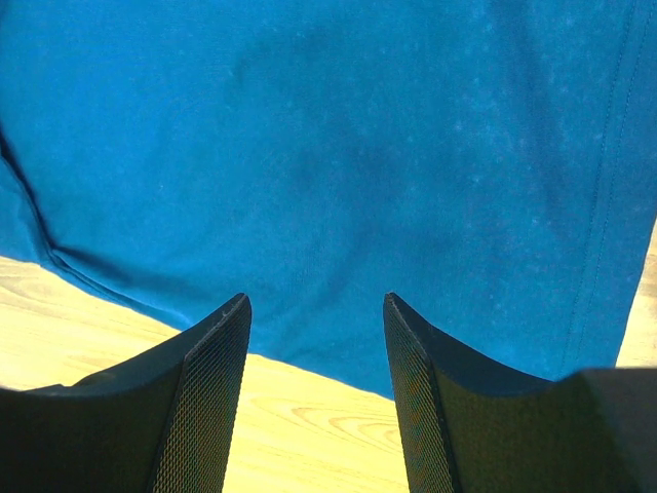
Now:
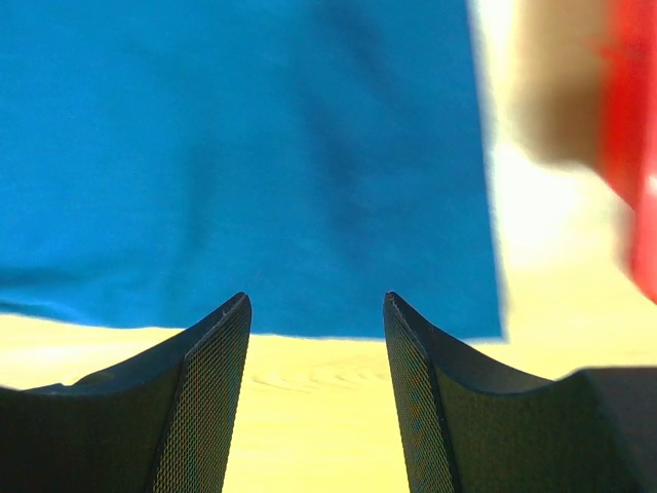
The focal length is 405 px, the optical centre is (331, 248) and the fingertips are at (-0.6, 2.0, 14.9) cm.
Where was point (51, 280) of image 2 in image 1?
[183, 293]
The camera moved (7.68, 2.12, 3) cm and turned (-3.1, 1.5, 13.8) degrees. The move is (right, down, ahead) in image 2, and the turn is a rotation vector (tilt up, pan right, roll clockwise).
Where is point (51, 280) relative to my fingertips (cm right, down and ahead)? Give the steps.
Match in image 1: (183, 293)
Lens distortion: small
Corrected for the turn = (183, 293) rotated by (3.1, -1.5, -13.8) degrees = (185, 307)
Parallax in x = 185 - 51 = 134 px
Pixels from centre = 185 - 331 = -146 px
Depth = (focal length * move right - pixels from centre * move ahead) / parallax = (405 * 7.68 - (-146) * 3) / 134 = (3110.4 - (-438)) / 134 = 3548.4 / 134 = 26.5 cm
Right of the camera ~ -18.6 cm
Down from the camera ~ 2.1 cm
From the fingertips = (right, down, depth) - fingertips = (-18.6, 2.1, 26.5) - (-0.6, 2.0, 14.9) = (-18.0, 0.1, 11.6) cm
Would the fingertips close on that exact spot? no
